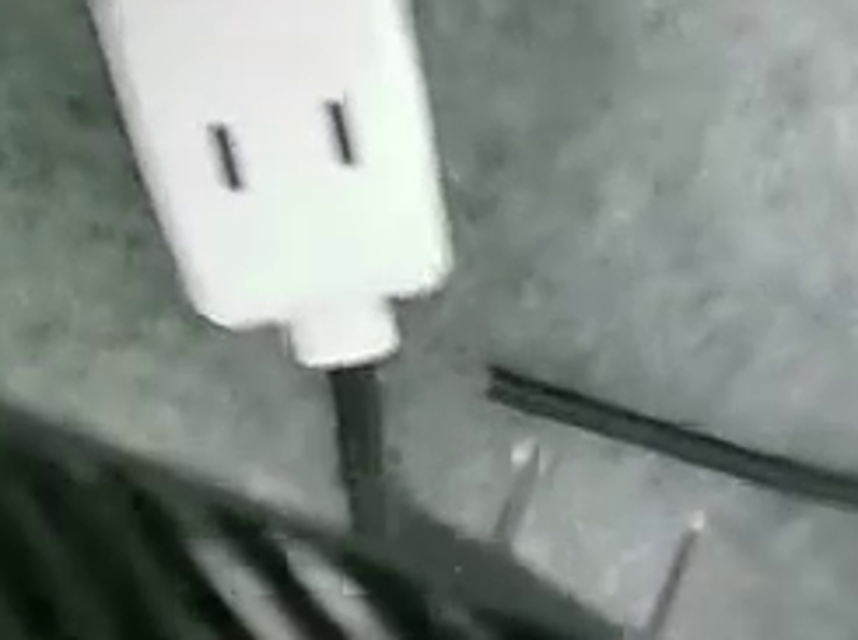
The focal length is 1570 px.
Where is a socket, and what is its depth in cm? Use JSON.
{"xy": [267, 103], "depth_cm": 16.2}
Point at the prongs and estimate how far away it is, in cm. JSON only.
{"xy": [677, 571], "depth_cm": 20.4}
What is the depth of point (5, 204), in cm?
18.0
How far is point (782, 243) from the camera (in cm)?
19.1
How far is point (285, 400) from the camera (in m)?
0.19
